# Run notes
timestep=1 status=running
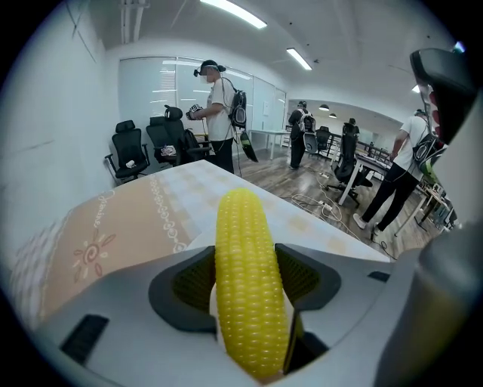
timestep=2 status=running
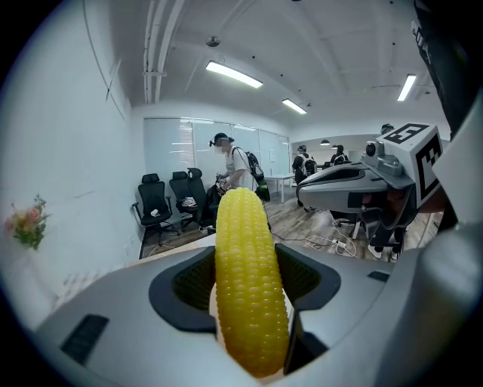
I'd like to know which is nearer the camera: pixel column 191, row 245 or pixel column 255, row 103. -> Pixel column 191, row 245.
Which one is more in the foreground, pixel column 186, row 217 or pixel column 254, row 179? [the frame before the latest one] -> Pixel column 186, row 217.
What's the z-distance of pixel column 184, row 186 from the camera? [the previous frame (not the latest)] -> 0.28 m.
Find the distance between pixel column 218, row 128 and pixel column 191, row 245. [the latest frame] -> 2.81 m.
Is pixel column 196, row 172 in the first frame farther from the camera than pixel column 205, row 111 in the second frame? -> No.
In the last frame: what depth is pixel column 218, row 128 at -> 2.58 m.
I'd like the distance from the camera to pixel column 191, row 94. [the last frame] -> 2.00 m.
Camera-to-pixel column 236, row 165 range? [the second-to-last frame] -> 2.53 m.
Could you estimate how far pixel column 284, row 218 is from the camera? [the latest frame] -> 2.16 m.
